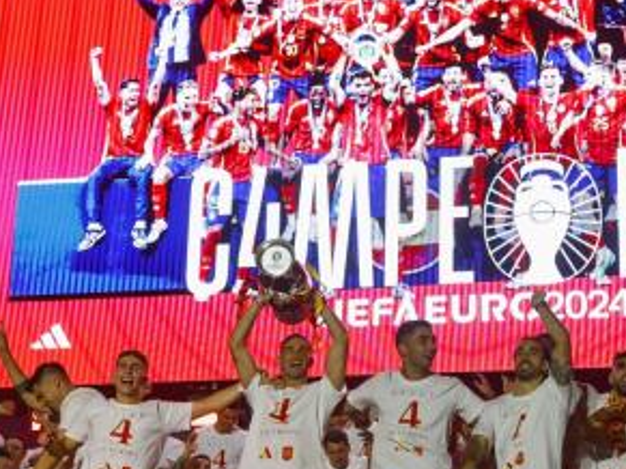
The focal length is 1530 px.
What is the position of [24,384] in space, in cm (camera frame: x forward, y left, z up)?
(866, 161, -84)

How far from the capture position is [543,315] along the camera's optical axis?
767cm

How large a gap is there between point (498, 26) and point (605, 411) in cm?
514

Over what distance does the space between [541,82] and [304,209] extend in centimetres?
214

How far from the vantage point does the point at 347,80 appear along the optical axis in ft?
41.2

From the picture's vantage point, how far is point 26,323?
12.8 meters

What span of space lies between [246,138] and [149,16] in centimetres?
148

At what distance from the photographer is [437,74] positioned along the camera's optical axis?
12258 millimetres

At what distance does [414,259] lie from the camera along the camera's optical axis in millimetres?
12054

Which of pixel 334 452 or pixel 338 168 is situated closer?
pixel 334 452

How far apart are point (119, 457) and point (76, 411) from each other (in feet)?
1.31

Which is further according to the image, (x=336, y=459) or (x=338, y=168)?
(x=338, y=168)

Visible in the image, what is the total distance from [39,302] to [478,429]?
585 centimetres

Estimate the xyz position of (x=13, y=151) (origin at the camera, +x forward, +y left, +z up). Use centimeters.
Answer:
(1333, 256, 71)

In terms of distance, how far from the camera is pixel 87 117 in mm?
13231

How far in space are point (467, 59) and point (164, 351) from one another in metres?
3.37

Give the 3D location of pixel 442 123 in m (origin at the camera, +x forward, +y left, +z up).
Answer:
(12.19, -1.03, 0.88)

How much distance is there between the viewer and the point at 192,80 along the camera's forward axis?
1299 centimetres

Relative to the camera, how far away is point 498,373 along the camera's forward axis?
11719 millimetres

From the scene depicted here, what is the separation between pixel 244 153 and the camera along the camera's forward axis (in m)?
12.7

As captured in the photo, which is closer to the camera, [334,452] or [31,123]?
[334,452]
